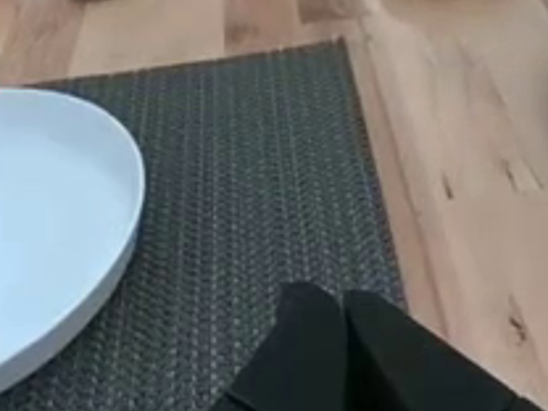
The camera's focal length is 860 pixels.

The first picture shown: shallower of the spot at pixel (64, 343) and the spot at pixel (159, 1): The spot at pixel (64, 343).
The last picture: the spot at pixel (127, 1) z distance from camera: 0.526 m.
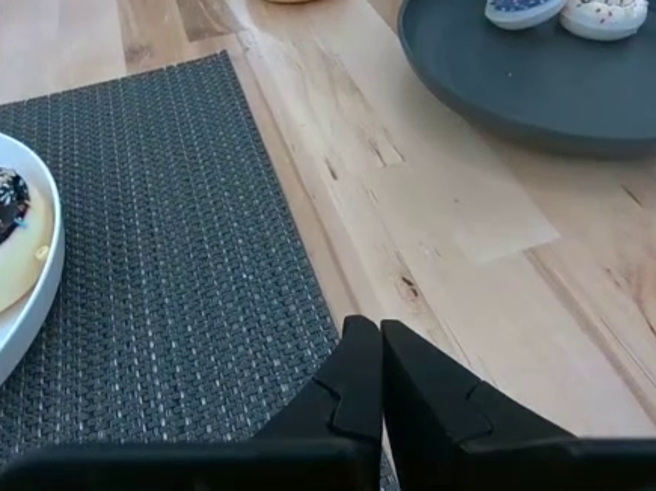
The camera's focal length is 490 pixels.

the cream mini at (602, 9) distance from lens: 0.286 m.
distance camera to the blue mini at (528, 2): 0.291 m.
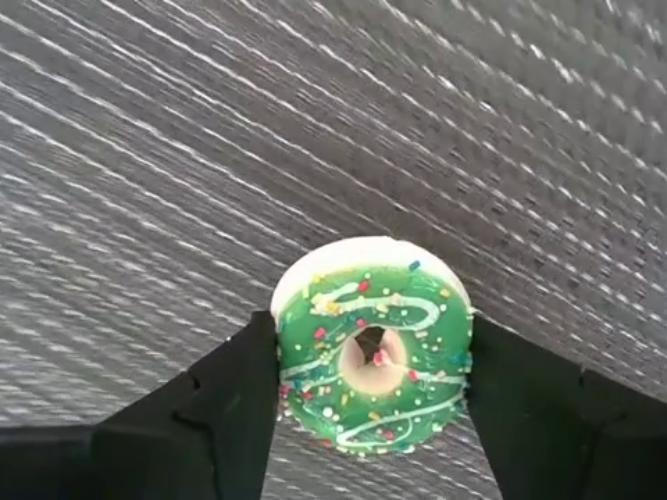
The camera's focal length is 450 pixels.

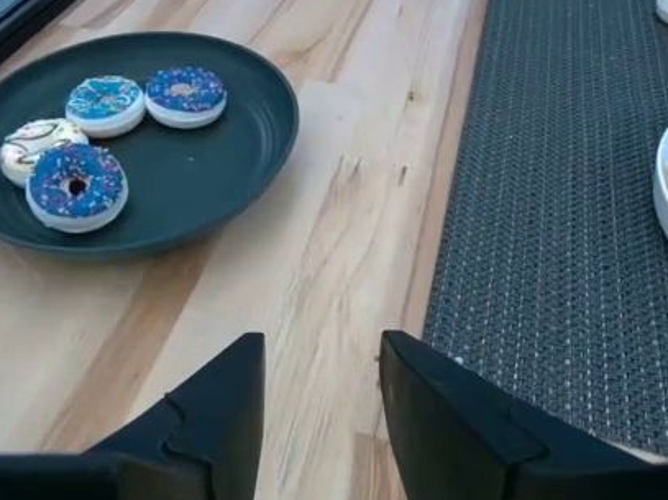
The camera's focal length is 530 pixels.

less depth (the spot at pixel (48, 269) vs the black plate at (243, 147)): The spot at pixel (48, 269).
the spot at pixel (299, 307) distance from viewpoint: 0.245 m.
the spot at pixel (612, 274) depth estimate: 0.265 m.
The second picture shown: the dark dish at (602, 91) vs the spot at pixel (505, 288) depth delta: 0.068 m.
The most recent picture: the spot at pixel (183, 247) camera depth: 0.265 m.
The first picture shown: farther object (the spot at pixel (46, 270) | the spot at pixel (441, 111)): The spot at pixel (441, 111).
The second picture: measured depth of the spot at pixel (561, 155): 0.246 m.
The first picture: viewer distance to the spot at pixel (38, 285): 0.333 m.
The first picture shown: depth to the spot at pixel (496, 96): 0.401 m.
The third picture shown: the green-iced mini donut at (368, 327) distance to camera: 0.098 m.
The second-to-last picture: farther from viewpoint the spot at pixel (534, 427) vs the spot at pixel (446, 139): The spot at pixel (446, 139).
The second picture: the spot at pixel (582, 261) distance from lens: 0.205 m.
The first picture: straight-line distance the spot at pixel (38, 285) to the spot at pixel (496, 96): 0.222 m.
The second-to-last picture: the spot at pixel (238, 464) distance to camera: 0.071 m.
